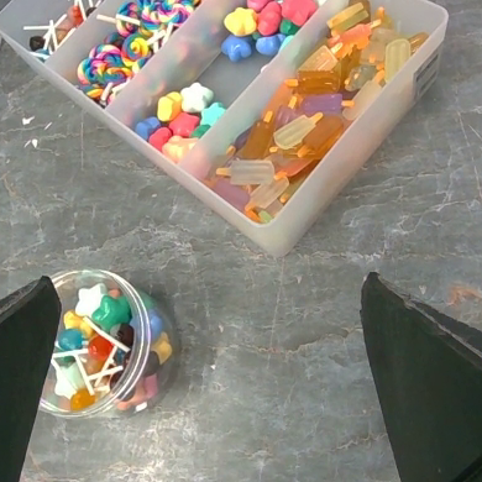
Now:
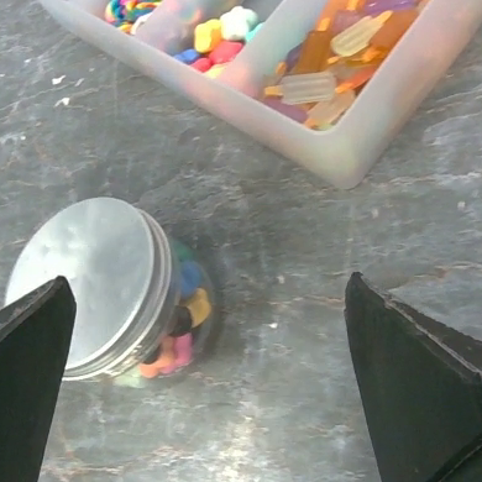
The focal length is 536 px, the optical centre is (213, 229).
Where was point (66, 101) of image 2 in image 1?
[35, 143]
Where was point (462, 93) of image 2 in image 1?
[373, 185]
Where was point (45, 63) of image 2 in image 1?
[14, 101]
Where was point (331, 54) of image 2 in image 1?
[272, 145]
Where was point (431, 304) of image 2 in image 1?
[336, 358]
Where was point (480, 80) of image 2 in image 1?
[387, 176]
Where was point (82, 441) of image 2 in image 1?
[48, 456]
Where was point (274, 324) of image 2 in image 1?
[214, 365]
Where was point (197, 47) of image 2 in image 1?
[159, 116]
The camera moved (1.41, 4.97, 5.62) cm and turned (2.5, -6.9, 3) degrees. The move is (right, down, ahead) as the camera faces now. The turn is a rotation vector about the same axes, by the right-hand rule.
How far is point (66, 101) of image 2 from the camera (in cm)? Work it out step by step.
Same point in image 1: (35, 143)
Lens distortion: small
With the camera's turn undone = (35, 143) rotated by (-2.5, 6.9, -3) degrees = (102, 177)
Disparity in y = 177 - 101 = 76 px
Pixels from centre = 177 - 229 = -52 px
Depth = (focal length * move down - pixels from centre * move ahead) / disparity = (536 * 4.97 - (-52) * 5.62) / 76 = (2663.92 - (-292.24)) / 76 = 2956.16 / 76 = 38.9 cm
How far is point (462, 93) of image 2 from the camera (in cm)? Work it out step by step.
Same point in image 1: (373, 185)
Lens distortion: small
With the camera's turn undone = (373, 185) rotated by (-2.5, 6.9, -3) degrees = (444, 197)
Disparity in y = 197 - 93 = 104 px
Pixels from centre = 197 - 229 = -32 px
Depth = (focal length * move down - pixels from centre * move ahead) / disparity = (536 * 4.97 - (-32) * 5.62) / 104 = (2663.92 - (-179.84)) / 104 = 2843.76 / 104 = 27.3 cm
